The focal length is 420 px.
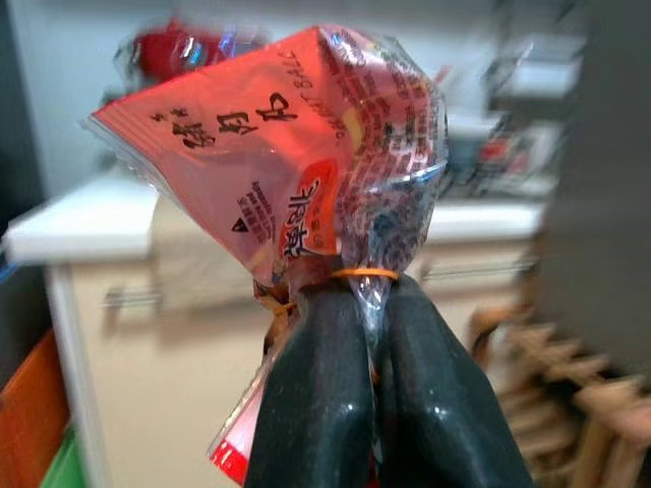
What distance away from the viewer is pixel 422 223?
0.295ft

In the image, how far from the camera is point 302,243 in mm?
96

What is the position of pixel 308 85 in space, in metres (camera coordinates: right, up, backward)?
(-0.005, 0.036, -0.094)

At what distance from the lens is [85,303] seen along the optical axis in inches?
18.78

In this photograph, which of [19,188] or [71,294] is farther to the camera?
[19,188]

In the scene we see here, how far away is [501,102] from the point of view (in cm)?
100.9

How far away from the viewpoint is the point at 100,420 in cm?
53.1

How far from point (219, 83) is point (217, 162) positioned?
1.8 centimetres

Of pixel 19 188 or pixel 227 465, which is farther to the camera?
pixel 19 188

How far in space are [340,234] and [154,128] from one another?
0.052 metres

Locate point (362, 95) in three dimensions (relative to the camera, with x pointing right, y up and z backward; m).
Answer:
(0.008, 0.033, -0.091)

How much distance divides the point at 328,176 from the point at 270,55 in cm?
3.0

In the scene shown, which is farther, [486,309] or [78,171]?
[78,171]

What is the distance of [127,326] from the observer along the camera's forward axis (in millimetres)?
500

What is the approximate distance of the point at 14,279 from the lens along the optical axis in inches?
19.18

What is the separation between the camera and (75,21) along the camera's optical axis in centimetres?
81.6

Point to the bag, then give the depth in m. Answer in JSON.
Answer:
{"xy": [306, 153], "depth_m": 0.099}

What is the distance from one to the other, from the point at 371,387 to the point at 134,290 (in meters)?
0.476
